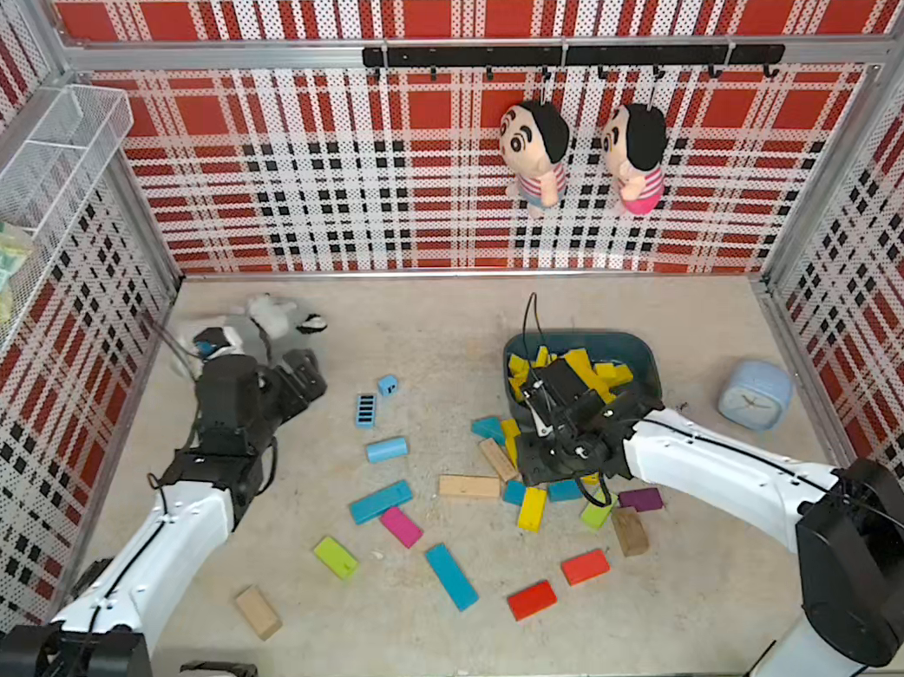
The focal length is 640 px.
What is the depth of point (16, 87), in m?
0.84
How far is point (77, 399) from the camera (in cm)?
97.8
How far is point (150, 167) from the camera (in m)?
1.08
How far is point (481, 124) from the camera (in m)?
1.04
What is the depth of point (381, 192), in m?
1.15
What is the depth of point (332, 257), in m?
1.27
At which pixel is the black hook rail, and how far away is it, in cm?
(375, 58), 89.7 cm
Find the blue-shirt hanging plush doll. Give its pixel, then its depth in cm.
(533, 135), 92.6 cm
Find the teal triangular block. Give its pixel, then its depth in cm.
(490, 426), 99.6 cm
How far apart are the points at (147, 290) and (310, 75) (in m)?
0.54
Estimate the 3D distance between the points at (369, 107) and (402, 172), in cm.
13.6
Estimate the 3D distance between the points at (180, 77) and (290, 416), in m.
0.56
